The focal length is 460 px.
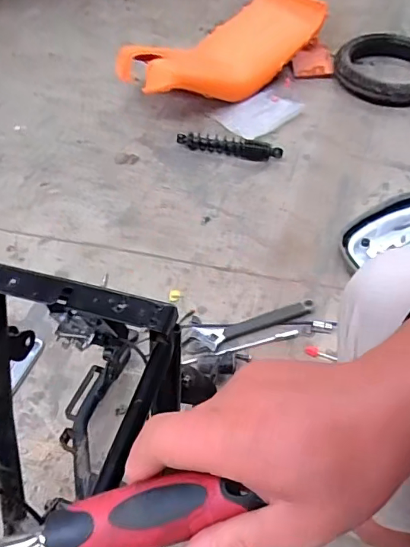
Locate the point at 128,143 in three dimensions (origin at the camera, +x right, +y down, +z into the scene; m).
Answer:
(-0.205, -0.346, 1.345)

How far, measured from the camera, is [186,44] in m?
1.877

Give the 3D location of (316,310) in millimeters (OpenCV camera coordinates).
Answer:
(236, 82, 944)

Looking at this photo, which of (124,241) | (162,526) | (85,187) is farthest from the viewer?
(85,187)

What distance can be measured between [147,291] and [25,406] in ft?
1.136

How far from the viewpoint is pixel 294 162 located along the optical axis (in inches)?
49.64

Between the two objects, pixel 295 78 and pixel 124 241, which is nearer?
pixel 124 241

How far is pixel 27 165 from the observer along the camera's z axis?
1273 millimetres

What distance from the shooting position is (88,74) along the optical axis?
1.556 metres

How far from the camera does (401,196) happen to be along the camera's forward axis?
3.699 ft

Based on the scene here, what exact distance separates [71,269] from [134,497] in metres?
0.894

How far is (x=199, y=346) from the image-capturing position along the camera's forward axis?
34.96 inches

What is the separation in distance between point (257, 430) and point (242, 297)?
80.9 cm

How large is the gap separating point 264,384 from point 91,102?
147.7 cm

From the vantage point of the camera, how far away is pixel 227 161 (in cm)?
128.8

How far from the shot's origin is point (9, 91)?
1531 millimetres

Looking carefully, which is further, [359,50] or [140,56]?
[359,50]

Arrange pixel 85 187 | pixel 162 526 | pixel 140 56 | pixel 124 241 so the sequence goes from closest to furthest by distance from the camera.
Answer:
pixel 162 526 < pixel 124 241 < pixel 85 187 < pixel 140 56

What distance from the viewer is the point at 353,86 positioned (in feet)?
4.834

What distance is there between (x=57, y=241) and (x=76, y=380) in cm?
35.7

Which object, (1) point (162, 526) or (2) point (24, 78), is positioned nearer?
(1) point (162, 526)

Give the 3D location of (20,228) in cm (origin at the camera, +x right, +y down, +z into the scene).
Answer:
(-42.4, -9.5, 112.4)

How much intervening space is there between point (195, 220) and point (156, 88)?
398 mm
